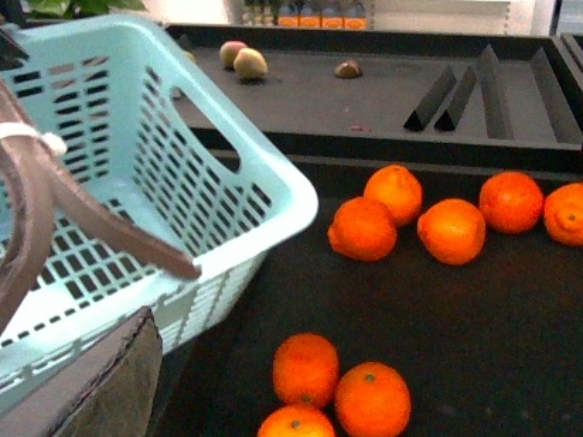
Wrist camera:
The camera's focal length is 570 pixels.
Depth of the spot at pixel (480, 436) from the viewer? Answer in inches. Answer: 22.7 inches.
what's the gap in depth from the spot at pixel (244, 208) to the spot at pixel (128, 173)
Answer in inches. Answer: 5.3 inches.
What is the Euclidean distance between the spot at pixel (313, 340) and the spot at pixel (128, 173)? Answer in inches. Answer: 10.6 inches.
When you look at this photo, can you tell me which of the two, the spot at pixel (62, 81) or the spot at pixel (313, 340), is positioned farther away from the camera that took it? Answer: The spot at pixel (313, 340).
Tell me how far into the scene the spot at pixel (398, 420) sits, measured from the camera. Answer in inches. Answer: 22.2 inches.
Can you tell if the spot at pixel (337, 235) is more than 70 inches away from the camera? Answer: No.
